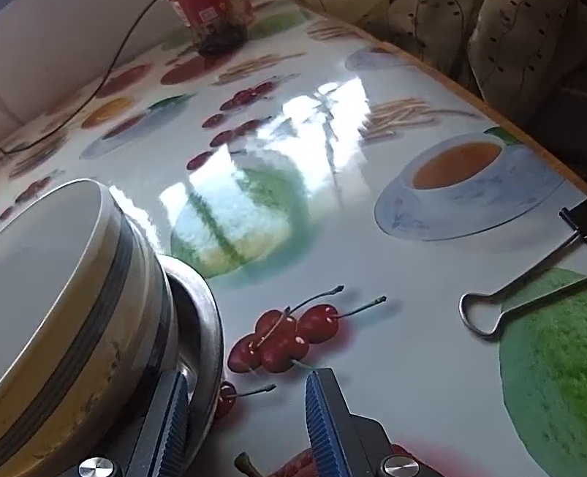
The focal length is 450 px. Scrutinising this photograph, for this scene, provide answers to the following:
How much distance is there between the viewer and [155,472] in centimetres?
7.2

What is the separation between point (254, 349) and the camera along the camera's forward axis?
0.182 meters

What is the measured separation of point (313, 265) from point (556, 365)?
0.114 meters

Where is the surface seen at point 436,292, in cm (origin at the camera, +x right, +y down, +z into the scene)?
(5.7, 2.1, 17.1)

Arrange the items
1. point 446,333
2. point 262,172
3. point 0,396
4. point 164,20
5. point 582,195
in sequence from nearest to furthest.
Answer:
point 0,396 < point 446,333 < point 582,195 < point 262,172 < point 164,20

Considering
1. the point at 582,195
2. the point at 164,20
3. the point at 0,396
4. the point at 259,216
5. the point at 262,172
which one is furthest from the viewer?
the point at 164,20

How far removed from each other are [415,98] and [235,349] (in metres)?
0.191

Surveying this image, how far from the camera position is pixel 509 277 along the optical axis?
163 millimetres

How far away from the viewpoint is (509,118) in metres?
0.501

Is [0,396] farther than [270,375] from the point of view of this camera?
No

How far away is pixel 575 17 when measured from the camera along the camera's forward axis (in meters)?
0.510

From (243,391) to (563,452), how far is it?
0.121m

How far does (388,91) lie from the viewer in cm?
28.8

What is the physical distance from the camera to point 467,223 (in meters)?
0.190

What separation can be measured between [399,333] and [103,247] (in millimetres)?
112

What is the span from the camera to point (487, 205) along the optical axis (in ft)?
0.633

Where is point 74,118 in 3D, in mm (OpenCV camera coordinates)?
(-291, -166, 541)

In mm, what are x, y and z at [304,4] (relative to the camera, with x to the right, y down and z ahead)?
(22, -320, 557)

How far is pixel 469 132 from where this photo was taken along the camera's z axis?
9.10 inches

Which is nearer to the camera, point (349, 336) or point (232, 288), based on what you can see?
point (349, 336)

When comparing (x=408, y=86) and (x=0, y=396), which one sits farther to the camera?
(x=408, y=86)

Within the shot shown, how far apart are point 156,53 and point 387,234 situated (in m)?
0.563

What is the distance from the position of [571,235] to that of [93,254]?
0.585 ft
